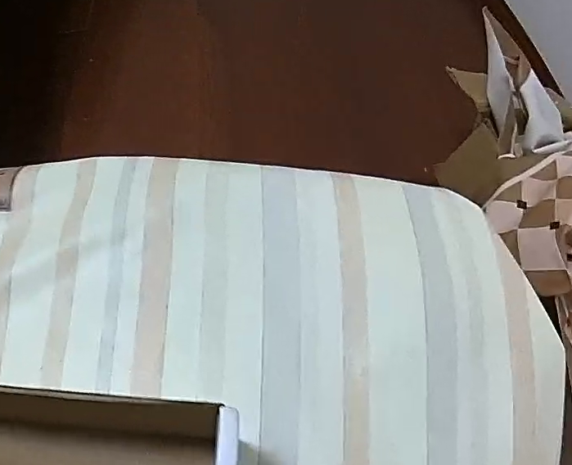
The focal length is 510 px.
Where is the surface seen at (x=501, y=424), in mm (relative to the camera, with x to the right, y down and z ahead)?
(109, 82, 218)

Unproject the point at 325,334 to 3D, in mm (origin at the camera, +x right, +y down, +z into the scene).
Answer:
(19, 47, 235)

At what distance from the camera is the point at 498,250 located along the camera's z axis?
25.8 cm

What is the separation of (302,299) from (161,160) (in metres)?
0.114

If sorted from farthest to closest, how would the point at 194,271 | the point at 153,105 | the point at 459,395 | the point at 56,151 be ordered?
1. the point at 153,105
2. the point at 56,151
3. the point at 194,271
4. the point at 459,395

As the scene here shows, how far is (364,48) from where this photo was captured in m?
1.068

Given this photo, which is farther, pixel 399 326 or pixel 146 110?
pixel 146 110

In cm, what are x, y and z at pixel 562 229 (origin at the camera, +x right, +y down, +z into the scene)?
(29.9, -2.3, 48.5)

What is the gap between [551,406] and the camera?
22.4cm

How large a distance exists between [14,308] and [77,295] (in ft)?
0.114

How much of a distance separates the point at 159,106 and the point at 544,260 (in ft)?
2.358

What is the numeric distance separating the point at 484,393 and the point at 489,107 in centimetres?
58.2

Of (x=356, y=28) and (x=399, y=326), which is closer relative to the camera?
(x=399, y=326)

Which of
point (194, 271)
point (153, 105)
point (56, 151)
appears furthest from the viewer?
point (153, 105)

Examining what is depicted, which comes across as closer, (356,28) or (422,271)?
(422,271)

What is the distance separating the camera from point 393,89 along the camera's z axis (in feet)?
3.312

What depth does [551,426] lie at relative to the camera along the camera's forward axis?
0.721 ft

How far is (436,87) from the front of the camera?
1031 mm

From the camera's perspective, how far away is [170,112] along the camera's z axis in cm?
92.6

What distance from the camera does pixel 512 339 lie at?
0.771ft

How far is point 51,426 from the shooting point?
19.8 cm

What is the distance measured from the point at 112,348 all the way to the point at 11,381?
54mm

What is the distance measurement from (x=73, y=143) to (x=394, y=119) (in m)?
0.608
